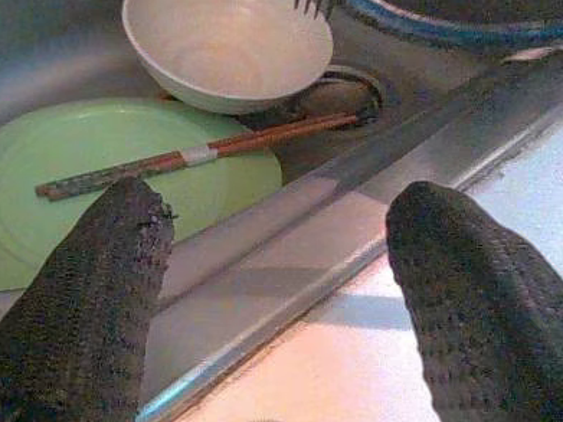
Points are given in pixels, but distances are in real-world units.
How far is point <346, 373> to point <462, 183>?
6.9cm
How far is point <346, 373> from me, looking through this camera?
13.7cm
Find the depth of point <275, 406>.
13.2cm
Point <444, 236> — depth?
8.8cm
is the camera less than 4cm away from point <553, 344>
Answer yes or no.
no
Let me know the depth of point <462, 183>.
17.4cm
